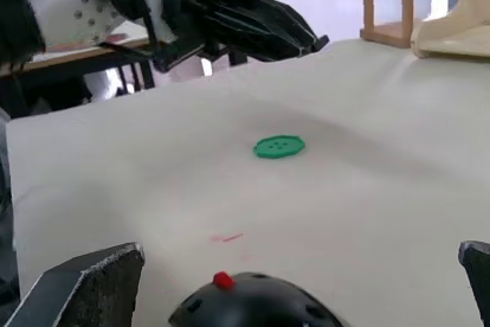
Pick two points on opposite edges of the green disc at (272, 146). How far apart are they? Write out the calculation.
Physical size ≈ 4.6 cm
Opposite edges: (255, 146), (303, 146)
Size in pixels = 303 - 255 = 48 px
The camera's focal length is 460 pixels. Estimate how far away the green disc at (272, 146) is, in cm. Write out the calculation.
Distance from the camera = focal length * physical size / size in pixels = 460 * 4.6 / 48 = 44.1 cm
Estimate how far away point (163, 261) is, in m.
0.298
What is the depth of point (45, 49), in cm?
35.0
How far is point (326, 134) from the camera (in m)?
0.446
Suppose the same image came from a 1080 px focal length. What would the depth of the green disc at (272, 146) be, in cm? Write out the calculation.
Distance from the camera = focal length * physical size / size in pixels = 1080 * 4.6 / 48 = 103.5 cm
